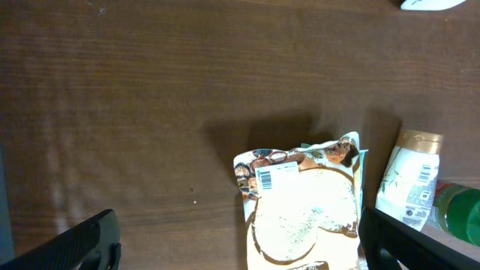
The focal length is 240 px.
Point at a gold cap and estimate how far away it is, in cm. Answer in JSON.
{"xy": [422, 142], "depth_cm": 30.3}
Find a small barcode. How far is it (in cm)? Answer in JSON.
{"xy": [265, 176], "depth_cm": 27.9}
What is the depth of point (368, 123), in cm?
34.2
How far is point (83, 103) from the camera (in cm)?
27.0
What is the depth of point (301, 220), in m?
0.30
